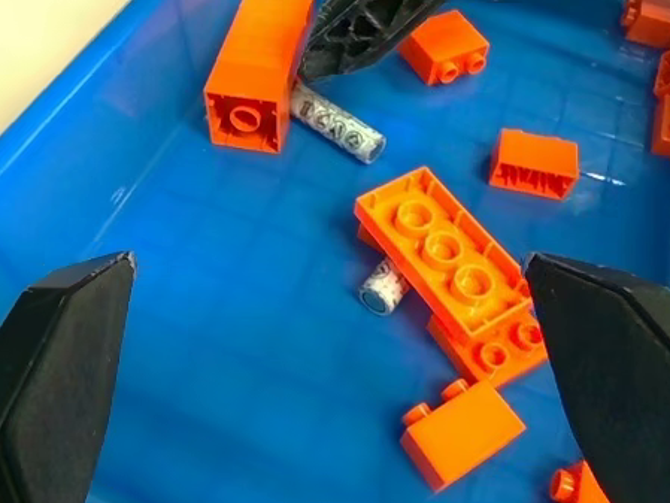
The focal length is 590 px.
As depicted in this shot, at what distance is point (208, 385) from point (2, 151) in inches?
3.61

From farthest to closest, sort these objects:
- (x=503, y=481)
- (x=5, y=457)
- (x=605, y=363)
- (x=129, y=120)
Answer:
(x=129, y=120) > (x=503, y=481) > (x=605, y=363) > (x=5, y=457)

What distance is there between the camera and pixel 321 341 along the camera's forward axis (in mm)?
194

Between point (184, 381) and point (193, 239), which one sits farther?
point (193, 239)

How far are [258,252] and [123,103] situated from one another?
71 millimetres

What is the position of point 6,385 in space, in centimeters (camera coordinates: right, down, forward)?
(-3.5, 1.4, 6.0)

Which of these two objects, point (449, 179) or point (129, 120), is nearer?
point (129, 120)

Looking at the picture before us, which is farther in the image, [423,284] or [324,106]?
[324,106]

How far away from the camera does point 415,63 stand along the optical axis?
0.264m

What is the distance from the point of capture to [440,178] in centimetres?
23.5

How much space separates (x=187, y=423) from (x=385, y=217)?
3.61 inches

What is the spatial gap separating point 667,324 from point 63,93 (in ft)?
0.543

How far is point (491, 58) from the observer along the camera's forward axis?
276 mm

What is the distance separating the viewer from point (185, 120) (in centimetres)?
24.2

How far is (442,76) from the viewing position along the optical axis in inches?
10.08

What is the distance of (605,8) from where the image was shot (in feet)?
1.001

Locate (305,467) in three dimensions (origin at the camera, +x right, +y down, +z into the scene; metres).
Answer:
(-0.009, 0.063, 0.172)

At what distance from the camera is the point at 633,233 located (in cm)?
22.7

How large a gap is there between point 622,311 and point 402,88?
0.199 m

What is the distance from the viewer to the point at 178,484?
165 mm

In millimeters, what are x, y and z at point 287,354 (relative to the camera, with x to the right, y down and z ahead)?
(-16, 33, 191)

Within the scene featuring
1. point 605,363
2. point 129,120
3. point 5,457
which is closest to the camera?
point 5,457

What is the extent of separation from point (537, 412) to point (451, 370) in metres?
0.028
